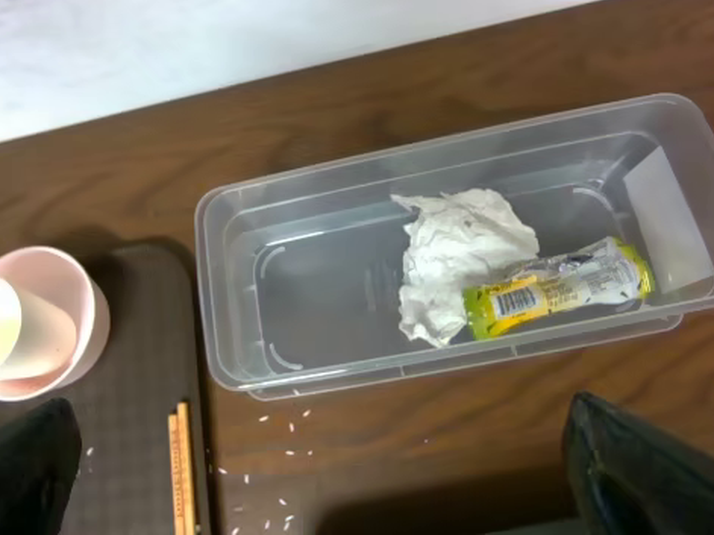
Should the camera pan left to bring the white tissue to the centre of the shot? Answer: no
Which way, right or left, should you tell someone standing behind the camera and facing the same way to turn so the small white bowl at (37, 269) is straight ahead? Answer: left
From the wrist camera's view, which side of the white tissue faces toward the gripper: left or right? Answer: left
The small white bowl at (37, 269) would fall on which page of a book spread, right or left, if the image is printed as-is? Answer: left
